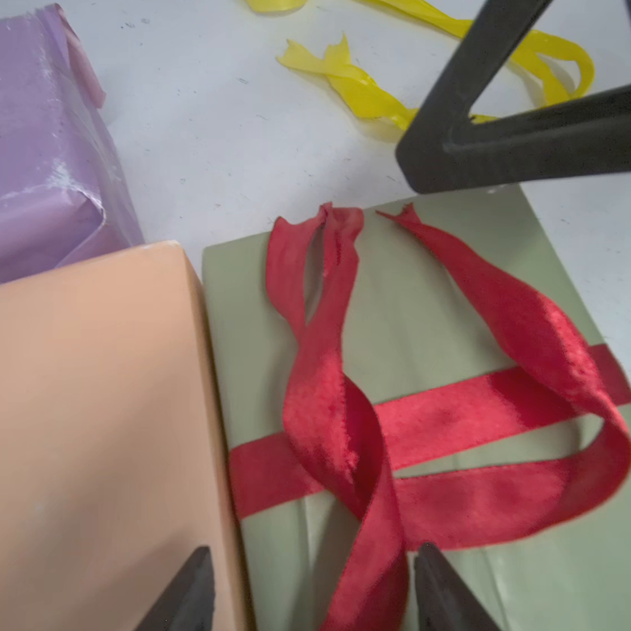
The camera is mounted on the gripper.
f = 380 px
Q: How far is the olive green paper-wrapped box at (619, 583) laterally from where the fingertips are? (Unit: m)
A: Best guess: 0.088m right.
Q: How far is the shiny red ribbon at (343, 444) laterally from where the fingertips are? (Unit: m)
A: Best guess: 0.017m right.
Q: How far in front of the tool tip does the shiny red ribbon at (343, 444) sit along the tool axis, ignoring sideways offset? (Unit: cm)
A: Around 2.3cm forward.
